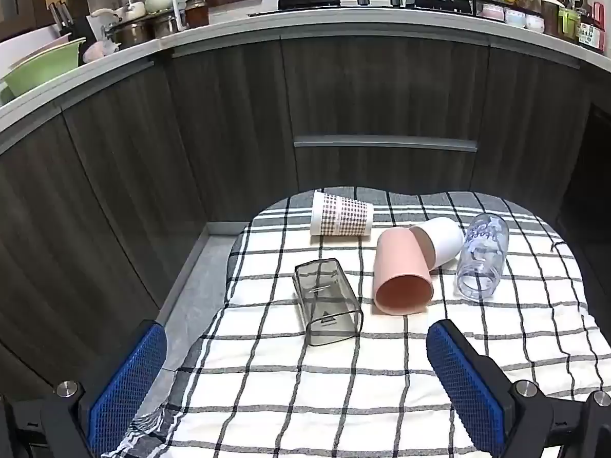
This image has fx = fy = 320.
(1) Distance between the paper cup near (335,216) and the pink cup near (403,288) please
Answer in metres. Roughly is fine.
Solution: around 0.15 m
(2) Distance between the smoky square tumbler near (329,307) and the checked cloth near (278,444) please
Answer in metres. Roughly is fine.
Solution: around 0.18 m
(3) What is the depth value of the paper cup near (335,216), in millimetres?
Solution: around 474 mm
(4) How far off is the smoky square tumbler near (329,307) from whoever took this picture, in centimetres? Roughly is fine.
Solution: around 39 cm
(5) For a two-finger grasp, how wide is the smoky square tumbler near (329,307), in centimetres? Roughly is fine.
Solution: around 7 cm
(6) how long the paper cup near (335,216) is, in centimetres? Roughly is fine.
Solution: around 9 cm
